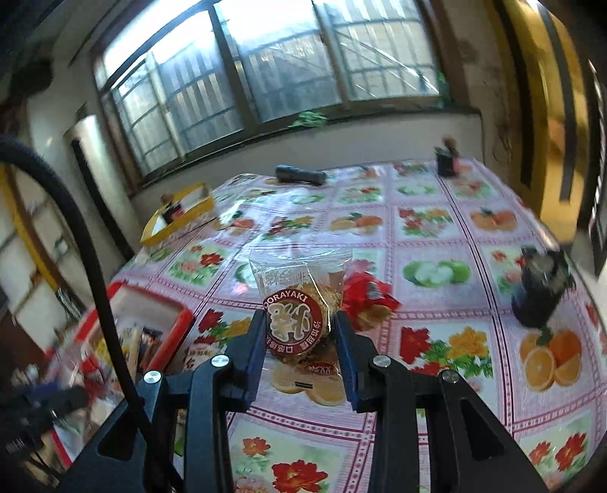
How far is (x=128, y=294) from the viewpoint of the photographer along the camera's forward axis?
11.78 inches

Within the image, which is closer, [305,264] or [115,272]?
[305,264]

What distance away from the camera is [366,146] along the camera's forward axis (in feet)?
3.604

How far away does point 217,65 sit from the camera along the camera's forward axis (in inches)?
44.30

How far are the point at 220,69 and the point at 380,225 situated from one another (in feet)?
5.278

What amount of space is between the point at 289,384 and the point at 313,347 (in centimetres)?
10.8

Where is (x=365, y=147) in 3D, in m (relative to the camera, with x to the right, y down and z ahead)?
(0.337, -0.574, 1.103)

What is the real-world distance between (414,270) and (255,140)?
1.265 metres

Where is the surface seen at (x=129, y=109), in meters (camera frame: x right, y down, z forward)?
(-1.566, -1.343, 1.372)

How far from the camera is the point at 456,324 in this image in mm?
181

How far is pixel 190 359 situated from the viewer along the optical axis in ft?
0.734

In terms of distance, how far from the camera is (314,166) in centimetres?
123.5

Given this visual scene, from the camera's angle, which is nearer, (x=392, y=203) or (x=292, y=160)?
(x=392, y=203)

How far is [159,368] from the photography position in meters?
0.187

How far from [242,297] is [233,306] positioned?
0.018 m

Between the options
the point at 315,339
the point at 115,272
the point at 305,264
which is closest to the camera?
the point at 315,339

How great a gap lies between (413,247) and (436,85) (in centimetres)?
133.1

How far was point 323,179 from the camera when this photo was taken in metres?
0.558

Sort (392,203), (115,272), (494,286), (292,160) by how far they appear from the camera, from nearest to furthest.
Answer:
(494,286) → (392,203) → (292,160) → (115,272)

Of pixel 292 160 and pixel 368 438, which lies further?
pixel 292 160

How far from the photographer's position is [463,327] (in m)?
0.175

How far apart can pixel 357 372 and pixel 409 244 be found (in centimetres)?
26.4

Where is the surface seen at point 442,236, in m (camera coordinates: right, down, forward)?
(0.200, -0.029, 0.286)
